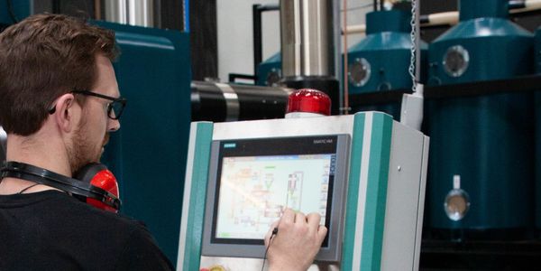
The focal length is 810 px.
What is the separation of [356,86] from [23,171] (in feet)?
10.7

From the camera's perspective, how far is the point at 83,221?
3.98 ft

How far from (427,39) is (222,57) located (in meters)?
1.32

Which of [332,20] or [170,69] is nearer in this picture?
[170,69]

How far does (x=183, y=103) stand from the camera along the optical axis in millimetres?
2062

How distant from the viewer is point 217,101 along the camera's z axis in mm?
2445

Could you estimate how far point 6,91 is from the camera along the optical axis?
4.19ft

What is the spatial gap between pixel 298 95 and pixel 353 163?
191mm

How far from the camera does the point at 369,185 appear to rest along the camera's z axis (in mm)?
1351

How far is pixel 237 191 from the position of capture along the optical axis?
1.52 m

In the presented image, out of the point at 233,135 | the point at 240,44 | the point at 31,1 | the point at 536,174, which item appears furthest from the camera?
the point at 240,44

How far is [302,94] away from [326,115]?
6 cm

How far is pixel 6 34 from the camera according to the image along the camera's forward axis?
1.30m

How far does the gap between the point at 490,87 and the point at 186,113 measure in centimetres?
211

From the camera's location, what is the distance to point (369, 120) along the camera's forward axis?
4.51 feet

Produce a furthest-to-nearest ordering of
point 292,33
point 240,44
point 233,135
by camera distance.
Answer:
point 240,44 > point 292,33 > point 233,135

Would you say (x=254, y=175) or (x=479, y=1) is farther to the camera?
(x=479, y=1)

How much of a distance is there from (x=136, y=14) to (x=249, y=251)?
0.97 m

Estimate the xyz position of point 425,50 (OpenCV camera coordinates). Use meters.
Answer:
(0.82, -0.45, 4.32)

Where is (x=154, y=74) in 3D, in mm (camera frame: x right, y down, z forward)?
(-282, -148, 1982)

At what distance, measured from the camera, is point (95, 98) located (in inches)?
51.9

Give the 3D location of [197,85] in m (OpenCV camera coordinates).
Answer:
(-0.22, -0.15, 2.41)

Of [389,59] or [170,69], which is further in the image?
[389,59]
